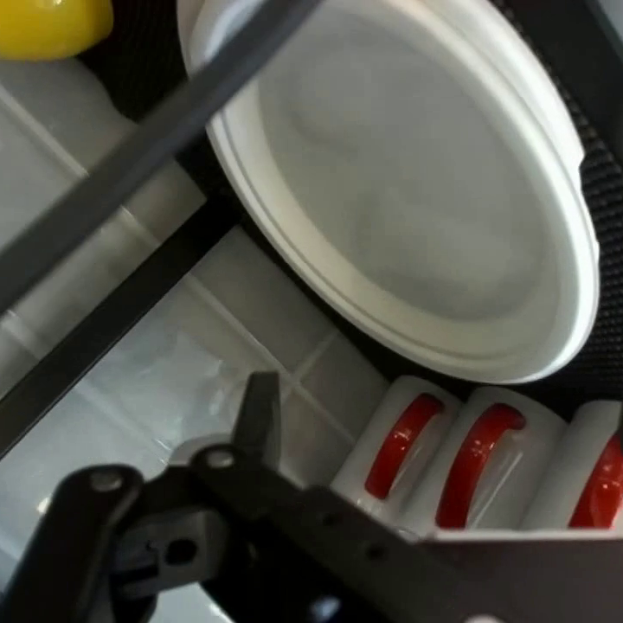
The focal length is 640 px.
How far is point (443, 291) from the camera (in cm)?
32.7
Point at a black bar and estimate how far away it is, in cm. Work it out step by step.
Position in the image: (70, 372)
Opposite edges: (46, 355), (75, 385)
Apparent span = √((75 - 46)² + (385 - 355)²) = 42 px
Actual span ≈ 2.8 cm
Distance from the camera = focal length × actual span / apparent span = 640 × 2.8 / 42 = 42.7 cm
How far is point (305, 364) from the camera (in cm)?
52.5
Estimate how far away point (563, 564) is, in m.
0.09
